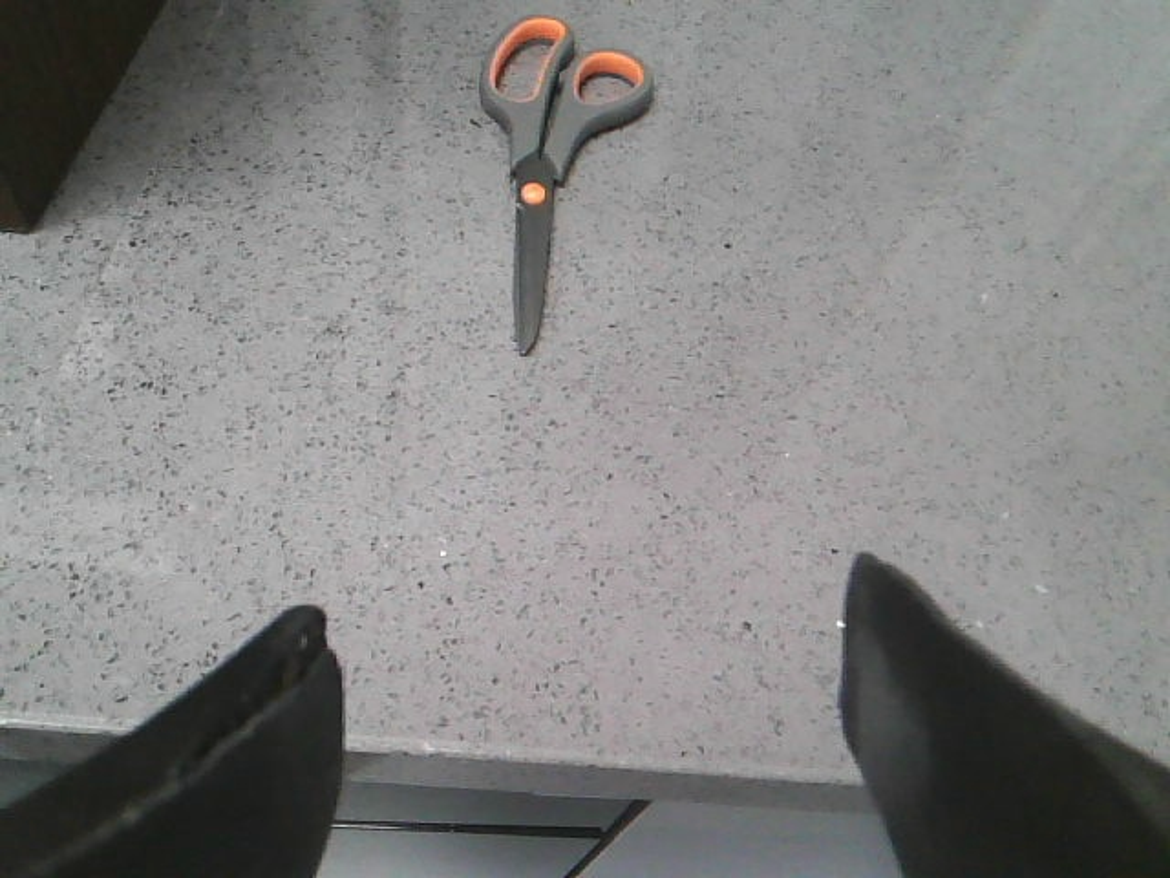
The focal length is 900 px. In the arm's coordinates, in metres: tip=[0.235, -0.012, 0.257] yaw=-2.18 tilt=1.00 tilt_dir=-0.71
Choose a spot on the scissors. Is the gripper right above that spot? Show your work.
Scissors: at (551, 123)
Going straight down, the gripper lands: below the image
Error right in the image ~ 0.004 m
Error up in the image ~ 0.307 m
Image right, in the arm's axes = (cos(yaw), sin(yaw)) = (cos(-2.18), sin(-2.18)) = (-0.572, -0.820)
Image up, in the arm's axes = (-sin(yaw), cos(yaw)) = (0.820, -0.572)
Move = error right * image right + error up * image up = 0.004 * (-0.572, -0.820) + 0.307 * (0.820, -0.572) = (0.249, -0.179) m
Goal = tip + move = (0.235, -0.012) + (0.249, -0.179) = (0.484, -0.191) m
Distance to move = sqrt(0.249**2 + (-0.179)**2) = 0.307 m
Lined up (within 0.02 m)? 0.307 >= 0.02, so no
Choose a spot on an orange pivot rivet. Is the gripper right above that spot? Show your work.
Orange pivot rivet: at (534, 192)
Going straight down, the gripper lands: below the image
Error right in the image ~ -0.002 m
Error up in the image ~ 0.257 m
Image right, in the arm's axes = (cos(yaw), sin(yaw)) = (cos(-2.18), sin(-2.18)) = (-0.572, -0.820)
Image up, in the arm's axes = (-sin(yaw), cos(yaw)) = (0.820, -0.572)
Move = error right * image right + error up * image up = -0.002 * (-0.572, -0.820) + 0.257 * (0.820, -0.572) = (0.212, -0.145) m
Goal = tip + move = (0.235, -0.012) + (0.212, -0.145) = (0.447, -0.157) m
Distance to move = sqrt(0.212**2 + (-0.145)**2) = 0.257 m
Lined up (within 0.02 m)? 0.257 >= 0.02, so no
